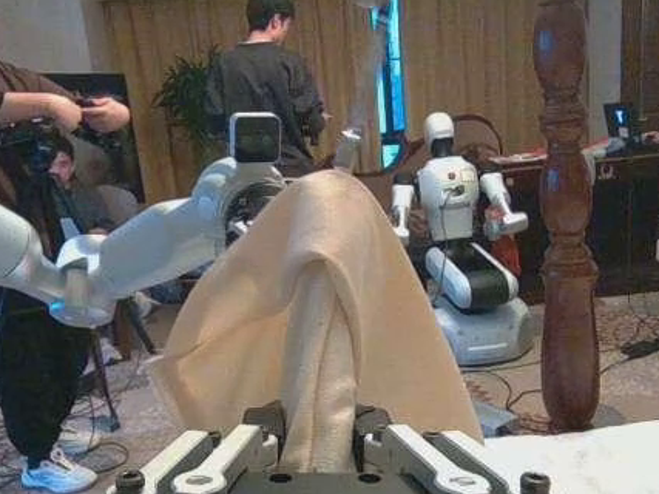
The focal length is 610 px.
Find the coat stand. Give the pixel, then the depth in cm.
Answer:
(565,170), 102.7 cm

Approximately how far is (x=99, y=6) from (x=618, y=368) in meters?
4.179

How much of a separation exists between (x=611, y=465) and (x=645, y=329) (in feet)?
8.085

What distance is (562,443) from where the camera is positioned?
0.899 m

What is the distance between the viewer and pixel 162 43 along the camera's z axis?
472.8 cm

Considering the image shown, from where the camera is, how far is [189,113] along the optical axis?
15.812ft

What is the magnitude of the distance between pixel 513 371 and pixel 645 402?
1.775 feet

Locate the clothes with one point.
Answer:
(318, 295)

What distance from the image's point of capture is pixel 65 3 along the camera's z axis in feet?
13.587

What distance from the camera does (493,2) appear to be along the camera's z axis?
5070 millimetres

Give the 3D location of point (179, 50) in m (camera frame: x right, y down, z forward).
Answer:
(-1.183, -1.549, 4.753)

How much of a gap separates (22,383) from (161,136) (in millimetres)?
3357

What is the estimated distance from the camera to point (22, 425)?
186.2 centimetres

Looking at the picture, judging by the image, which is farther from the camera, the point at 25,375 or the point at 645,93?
the point at 645,93

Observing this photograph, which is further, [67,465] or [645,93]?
[645,93]

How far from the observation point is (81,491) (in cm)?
190.2

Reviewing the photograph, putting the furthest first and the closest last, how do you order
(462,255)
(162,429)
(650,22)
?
(650,22) → (462,255) → (162,429)

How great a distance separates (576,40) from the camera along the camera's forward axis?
3.248 feet

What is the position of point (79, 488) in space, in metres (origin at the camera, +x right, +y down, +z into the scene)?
(-0.829, 0.803, 1.894)
